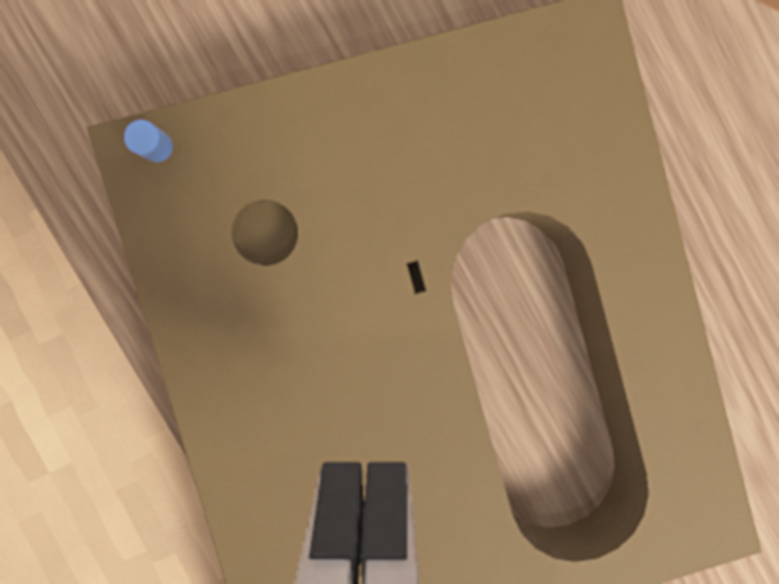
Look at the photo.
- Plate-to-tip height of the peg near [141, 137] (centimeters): 1.5 centimeters
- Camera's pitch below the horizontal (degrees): 86°
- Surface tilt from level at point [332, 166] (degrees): 0°
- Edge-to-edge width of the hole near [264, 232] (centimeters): 2.1 centimeters
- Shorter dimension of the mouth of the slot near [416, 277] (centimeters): 0.4 centimeters
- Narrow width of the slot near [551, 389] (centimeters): 4.8 centimeters
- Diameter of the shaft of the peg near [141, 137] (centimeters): 1.0 centimeters
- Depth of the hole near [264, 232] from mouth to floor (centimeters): 1.0 centimeters
